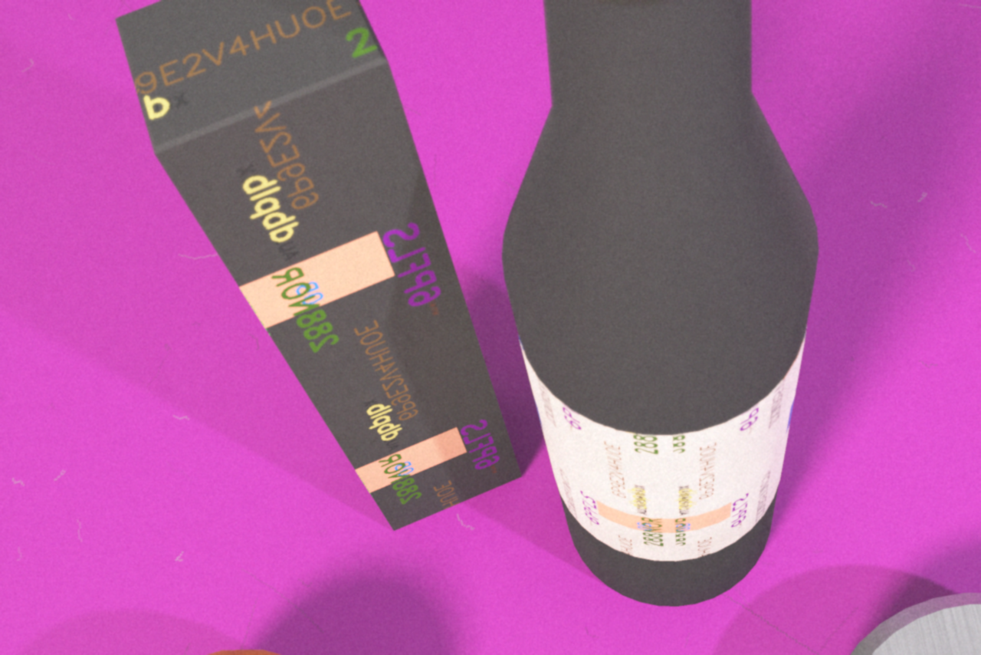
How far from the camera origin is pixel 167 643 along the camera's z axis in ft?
1.11

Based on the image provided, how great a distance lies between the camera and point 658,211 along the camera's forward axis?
0.590ft

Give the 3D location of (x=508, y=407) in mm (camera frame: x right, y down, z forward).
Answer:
(6, 25, 360)

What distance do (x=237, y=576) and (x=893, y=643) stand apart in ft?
0.61

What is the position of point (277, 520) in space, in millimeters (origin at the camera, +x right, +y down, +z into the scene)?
(-66, 60, 353)

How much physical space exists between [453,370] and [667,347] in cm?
9.3

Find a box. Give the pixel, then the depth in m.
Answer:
(326, 232), 0.222 m

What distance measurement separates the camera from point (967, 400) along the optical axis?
0.34 meters

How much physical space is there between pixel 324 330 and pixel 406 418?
5.2cm

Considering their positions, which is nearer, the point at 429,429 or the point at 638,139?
the point at 638,139

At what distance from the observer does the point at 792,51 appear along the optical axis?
0.42 metres

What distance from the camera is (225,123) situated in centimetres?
19.1

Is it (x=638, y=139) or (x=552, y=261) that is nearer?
(x=638, y=139)

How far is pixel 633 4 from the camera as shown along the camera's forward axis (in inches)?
5.76

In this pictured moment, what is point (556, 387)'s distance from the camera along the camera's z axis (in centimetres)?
22.5

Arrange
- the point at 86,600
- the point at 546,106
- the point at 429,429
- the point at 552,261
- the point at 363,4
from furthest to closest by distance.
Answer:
1. the point at 363,4
2. the point at 546,106
3. the point at 86,600
4. the point at 429,429
5. the point at 552,261

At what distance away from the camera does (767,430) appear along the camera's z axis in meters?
0.24

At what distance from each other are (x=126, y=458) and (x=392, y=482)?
106 millimetres
